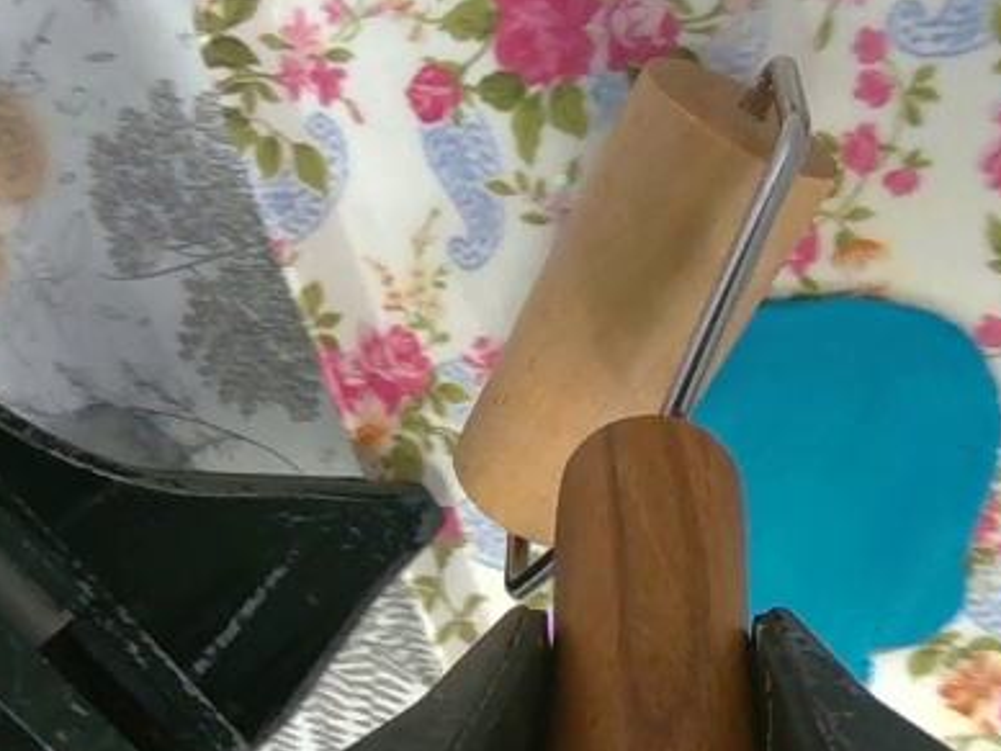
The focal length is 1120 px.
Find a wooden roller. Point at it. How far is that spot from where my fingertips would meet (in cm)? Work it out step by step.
Where the fingertips would meet: at (653, 635), depth: about 14.9 cm
Wooden roller: at (590, 356), depth: about 20.6 cm
Forward = object depth - fingertip depth = 20.6 - 14.9 = 5.7 cm
Right of the fingertips: about -1.2 cm
Down from the fingertips: about -4.5 cm
Straight-line distance = sqrt(forward^2 + right^2 + down^2) = sqrt(5.7^2 + (-1.2)^2 + (-4.5)^2) = 7.4 cm
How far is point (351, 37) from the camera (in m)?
0.25
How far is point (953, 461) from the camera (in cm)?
24.0
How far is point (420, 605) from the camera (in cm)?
30.9
